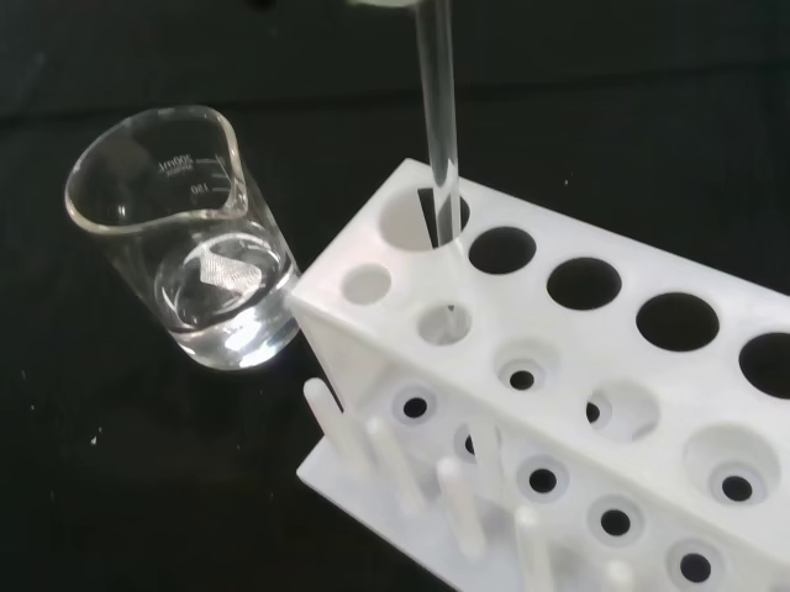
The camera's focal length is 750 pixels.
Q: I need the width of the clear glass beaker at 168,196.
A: 65 millimetres
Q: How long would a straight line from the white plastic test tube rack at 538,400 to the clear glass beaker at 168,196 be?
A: 200 millimetres
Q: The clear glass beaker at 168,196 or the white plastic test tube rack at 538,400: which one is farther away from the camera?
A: the clear glass beaker
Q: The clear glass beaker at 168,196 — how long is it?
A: 114 millimetres
